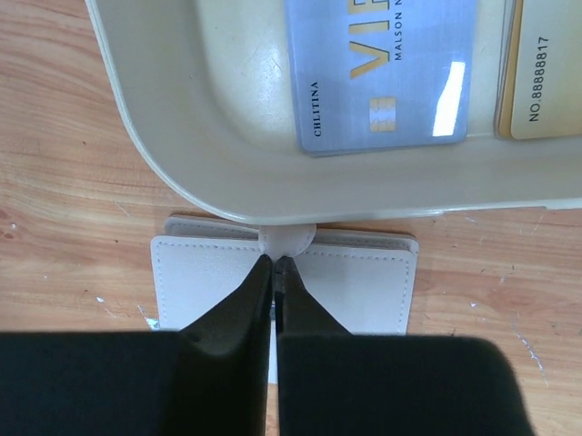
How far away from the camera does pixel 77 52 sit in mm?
141

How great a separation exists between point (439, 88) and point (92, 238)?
0.155 metres

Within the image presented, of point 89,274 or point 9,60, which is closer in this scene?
point 9,60

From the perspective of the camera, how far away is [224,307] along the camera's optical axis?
0.307 ft

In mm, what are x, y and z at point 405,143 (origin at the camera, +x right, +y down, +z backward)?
(38, -25, -130)

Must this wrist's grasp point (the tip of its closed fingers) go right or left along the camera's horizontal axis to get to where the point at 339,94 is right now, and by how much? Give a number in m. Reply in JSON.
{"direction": "right", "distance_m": 0.021}

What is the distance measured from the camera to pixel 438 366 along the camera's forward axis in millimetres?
32

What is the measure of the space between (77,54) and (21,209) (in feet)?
0.256

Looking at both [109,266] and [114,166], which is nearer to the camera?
[114,166]

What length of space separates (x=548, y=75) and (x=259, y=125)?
0.092 metres

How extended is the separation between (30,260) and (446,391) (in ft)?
0.684

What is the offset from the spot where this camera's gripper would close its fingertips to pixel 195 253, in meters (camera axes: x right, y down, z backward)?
(-0.034, -0.004, -0.012)

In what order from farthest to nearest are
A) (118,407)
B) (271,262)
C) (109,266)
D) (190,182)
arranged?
1. (109,266)
2. (271,262)
3. (190,182)
4. (118,407)

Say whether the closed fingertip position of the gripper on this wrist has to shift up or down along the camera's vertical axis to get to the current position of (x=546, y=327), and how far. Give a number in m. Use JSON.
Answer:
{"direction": "down", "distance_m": 0.028}

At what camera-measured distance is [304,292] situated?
10.4 centimetres

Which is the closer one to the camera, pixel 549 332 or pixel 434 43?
pixel 434 43

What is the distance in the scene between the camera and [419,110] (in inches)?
4.91

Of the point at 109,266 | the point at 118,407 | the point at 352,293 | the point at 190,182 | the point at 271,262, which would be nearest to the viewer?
the point at 118,407

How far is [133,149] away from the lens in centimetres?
15.4

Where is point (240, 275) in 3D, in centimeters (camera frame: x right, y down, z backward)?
(-2.1, 2.4, -16.2)

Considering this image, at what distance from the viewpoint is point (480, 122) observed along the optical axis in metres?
0.125

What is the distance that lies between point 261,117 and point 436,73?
5.9 cm

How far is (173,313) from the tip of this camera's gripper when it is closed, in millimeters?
60

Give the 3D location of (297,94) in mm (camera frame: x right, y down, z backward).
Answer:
(2, -41, -128)

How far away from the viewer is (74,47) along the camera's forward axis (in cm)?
14.0

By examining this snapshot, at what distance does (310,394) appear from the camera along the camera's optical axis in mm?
30

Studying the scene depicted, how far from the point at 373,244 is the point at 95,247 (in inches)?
4.87
